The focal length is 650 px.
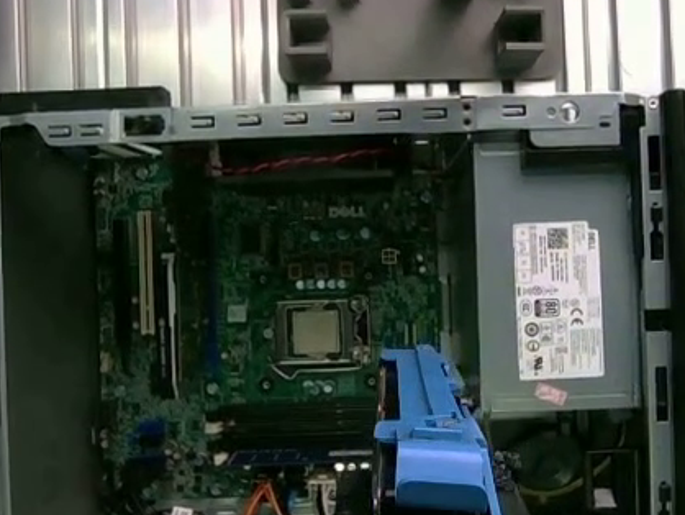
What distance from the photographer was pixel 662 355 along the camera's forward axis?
0.991ft

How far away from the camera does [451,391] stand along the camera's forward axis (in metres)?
0.184

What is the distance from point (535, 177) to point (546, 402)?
0.365 feet

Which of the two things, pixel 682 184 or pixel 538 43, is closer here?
pixel 682 184

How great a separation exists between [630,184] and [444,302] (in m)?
0.179

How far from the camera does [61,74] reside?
1.603ft

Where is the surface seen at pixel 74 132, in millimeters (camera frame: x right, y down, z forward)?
(-126, -59, 313)

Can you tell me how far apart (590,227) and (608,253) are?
0.016 m

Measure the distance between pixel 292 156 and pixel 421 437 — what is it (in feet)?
0.667

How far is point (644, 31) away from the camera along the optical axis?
0.460 meters

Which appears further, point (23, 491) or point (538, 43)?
point (538, 43)

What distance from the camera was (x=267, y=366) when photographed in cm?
46.6

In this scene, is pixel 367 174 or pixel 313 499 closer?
pixel 367 174

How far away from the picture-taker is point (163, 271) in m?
0.404

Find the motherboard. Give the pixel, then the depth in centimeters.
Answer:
(292, 286), 46.3 centimeters

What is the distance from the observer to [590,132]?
29.9cm

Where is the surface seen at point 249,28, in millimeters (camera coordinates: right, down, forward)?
(-68, -168, 478)

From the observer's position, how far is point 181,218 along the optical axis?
406 millimetres
